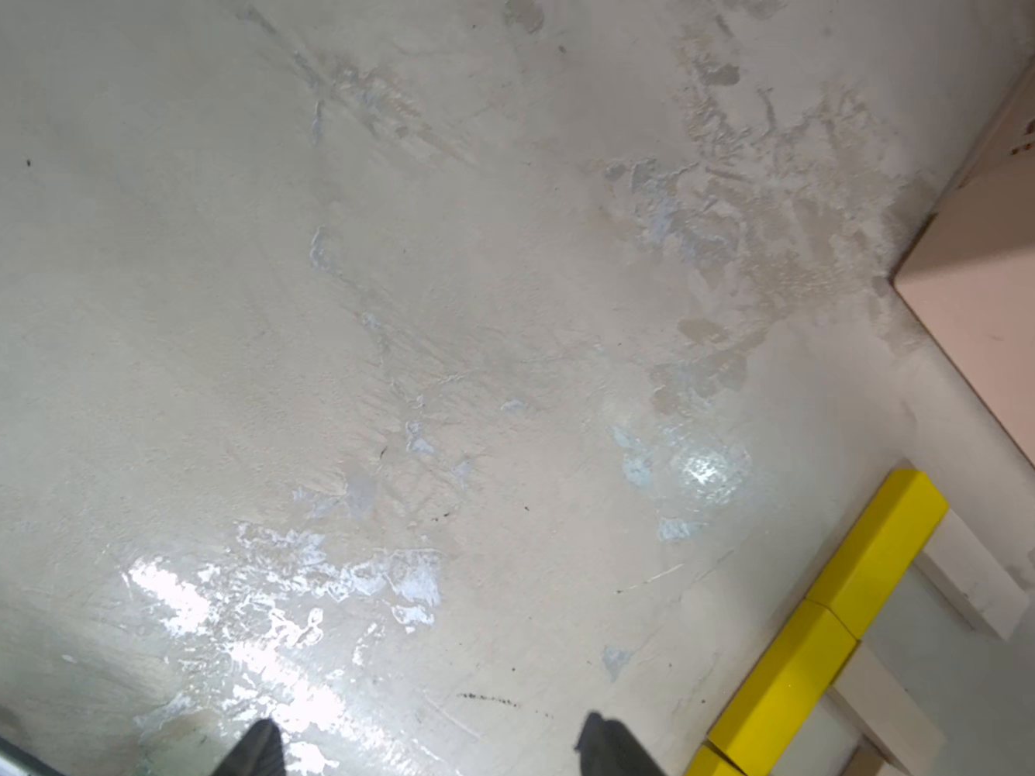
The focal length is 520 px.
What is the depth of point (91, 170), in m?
0.204
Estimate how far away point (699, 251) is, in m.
0.267
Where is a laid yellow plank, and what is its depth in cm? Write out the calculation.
Pixel: (801, 663)
Opposite edges: (731, 762), (834, 616)
Size in the image = sqrt((834 - 731)**2 + (762 - 616)**2) = 179 px
True size ~ 9.1 cm
Depth = focal length * true size / size in the image = 520 * 9.1 / 179 = 26.4 cm
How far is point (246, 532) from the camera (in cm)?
22.2
